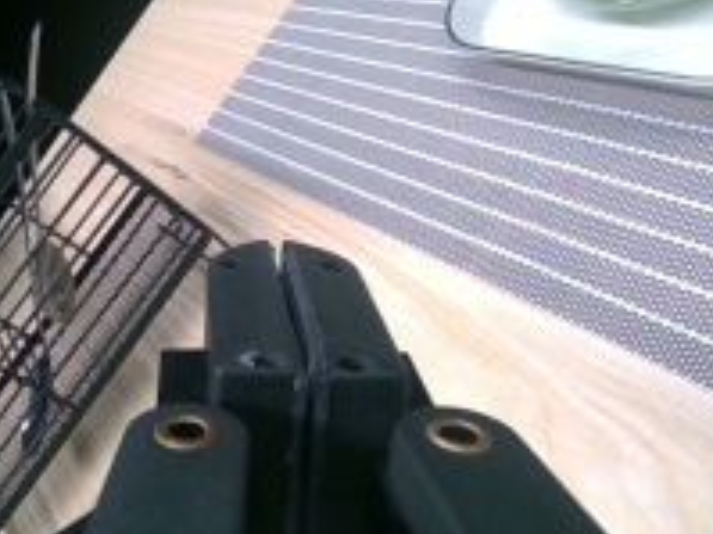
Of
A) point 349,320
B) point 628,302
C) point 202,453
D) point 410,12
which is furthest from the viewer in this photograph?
point 410,12

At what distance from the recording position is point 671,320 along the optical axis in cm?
25.5

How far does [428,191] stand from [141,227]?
19.6cm

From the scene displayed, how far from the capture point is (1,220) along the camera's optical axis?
58.2cm

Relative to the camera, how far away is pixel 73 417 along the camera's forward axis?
0.346 meters

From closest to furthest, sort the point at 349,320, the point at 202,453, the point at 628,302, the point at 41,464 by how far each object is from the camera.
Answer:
1. the point at 202,453
2. the point at 349,320
3. the point at 628,302
4. the point at 41,464

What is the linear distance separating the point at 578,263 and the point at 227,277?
0.645 ft

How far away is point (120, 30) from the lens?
3.922 feet

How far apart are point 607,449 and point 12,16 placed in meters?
1.099

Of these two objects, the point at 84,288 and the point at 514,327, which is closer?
the point at 514,327

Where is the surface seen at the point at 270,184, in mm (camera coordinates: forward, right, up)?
(400, -45, 42)

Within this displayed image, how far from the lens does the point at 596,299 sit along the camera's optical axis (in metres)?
0.272

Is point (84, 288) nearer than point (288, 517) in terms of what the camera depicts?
No

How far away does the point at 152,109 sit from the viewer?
52.2cm

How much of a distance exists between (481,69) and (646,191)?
0.101 metres

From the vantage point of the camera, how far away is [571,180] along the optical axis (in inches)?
11.75

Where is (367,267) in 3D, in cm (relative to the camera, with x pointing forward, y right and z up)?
(33.5, 0.3, 0.0)

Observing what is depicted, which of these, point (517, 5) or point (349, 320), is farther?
point (517, 5)

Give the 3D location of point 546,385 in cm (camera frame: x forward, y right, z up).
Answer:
(26.7, 5.9, -3.8)

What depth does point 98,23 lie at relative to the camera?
1168 millimetres

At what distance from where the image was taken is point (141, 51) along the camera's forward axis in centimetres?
57.5
